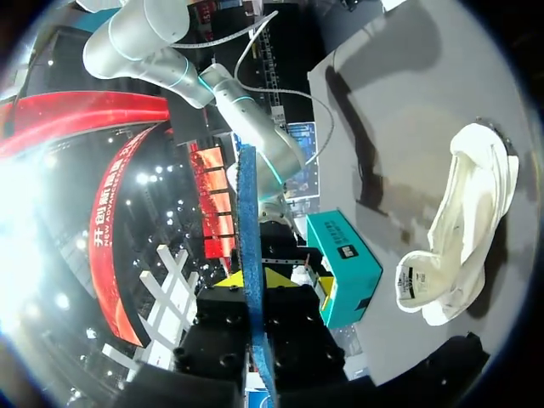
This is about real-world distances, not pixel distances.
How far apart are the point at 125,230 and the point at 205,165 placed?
3.444 m

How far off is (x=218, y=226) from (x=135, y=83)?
5.802 m

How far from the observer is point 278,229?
30.2cm

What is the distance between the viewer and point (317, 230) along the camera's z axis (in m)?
0.606

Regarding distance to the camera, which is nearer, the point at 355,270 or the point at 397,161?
the point at 397,161

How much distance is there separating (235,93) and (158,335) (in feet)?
16.724

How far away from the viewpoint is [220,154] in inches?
226.27

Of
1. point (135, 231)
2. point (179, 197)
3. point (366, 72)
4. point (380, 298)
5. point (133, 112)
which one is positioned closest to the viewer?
point (366, 72)

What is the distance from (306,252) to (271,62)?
2342 mm

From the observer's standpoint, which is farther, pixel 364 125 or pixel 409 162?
pixel 364 125

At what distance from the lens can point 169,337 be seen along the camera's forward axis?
10.892ft

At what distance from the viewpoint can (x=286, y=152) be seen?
0.356 meters

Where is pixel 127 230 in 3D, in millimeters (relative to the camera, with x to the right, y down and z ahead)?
(-3497, 693, 3543)

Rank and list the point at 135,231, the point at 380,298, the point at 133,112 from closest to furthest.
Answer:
1. the point at 380,298
2. the point at 133,112
3. the point at 135,231

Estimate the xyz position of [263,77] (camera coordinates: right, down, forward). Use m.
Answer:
(-0.035, -1.554, 1.833)

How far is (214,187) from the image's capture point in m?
6.122

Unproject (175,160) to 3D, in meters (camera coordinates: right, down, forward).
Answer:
(-3.129, -1.498, 5.559)

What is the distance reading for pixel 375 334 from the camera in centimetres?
37.8

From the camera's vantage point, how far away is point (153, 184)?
15.058 feet

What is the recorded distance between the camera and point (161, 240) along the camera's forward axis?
486.2cm

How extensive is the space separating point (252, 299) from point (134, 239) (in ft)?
16.785

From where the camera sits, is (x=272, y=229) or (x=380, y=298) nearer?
(x=272, y=229)

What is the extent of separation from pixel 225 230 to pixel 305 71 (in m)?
5.882
